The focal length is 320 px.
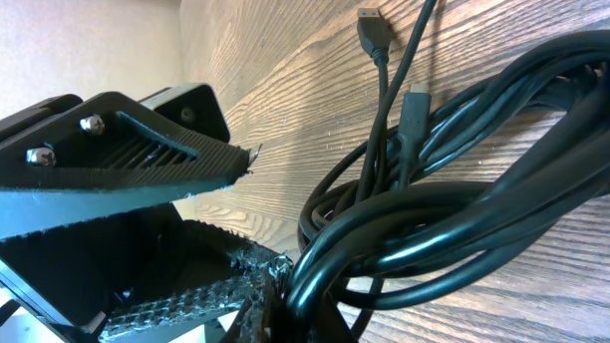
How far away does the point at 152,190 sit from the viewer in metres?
0.090

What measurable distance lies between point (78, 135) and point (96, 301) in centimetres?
6.8

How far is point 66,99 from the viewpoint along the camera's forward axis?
13.4 cm

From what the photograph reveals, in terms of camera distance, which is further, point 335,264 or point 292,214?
point 292,214

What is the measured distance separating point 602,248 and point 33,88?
0.989 metres

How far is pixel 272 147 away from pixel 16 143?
0.892 feet

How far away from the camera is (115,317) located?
13.0 cm

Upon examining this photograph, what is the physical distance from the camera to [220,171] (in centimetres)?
9.3

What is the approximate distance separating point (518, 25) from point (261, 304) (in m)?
0.143

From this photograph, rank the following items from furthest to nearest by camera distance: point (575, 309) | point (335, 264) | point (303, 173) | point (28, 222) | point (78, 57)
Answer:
point (78, 57) > point (303, 173) > point (575, 309) > point (28, 222) > point (335, 264)

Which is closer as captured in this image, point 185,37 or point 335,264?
point 335,264

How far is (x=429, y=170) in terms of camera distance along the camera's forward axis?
139 millimetres

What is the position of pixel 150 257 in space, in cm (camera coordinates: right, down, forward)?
(-7.5, 4.2, 15.6)

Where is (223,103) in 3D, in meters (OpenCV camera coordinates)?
(-0.136, -0.115, 0.541)

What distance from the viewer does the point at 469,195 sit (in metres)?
0.075

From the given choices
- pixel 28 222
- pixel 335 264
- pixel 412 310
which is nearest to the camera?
pixel 335 264

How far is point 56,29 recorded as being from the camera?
753mm

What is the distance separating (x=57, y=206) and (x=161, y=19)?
93.8 centimetres

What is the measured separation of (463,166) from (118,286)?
0.168 meters

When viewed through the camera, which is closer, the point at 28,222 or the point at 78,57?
the point at 28,222

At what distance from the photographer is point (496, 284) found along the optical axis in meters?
0.147

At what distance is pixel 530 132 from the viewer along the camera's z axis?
130 millimetres

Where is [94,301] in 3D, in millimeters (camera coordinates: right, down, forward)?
(-85, 52, 128)
